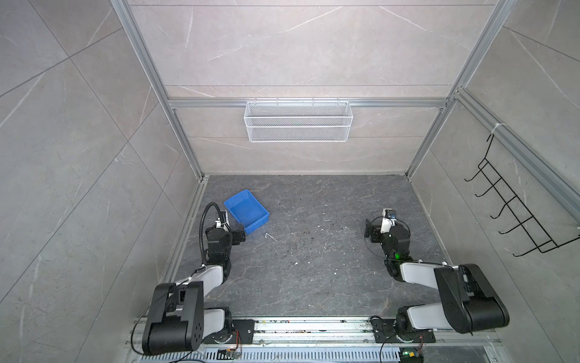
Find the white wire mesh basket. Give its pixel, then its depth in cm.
(336, 125), 90.1 cm
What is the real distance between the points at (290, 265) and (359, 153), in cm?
67.6
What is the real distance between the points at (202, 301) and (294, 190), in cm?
76.1
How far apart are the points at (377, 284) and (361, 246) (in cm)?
16.2
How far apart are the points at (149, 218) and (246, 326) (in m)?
0.542
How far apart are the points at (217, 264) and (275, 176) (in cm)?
65.8
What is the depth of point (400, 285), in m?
0.853
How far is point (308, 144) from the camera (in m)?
1.121
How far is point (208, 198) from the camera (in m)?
1.127
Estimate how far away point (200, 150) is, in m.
1.155
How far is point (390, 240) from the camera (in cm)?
72.7
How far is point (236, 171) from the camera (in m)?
1.263
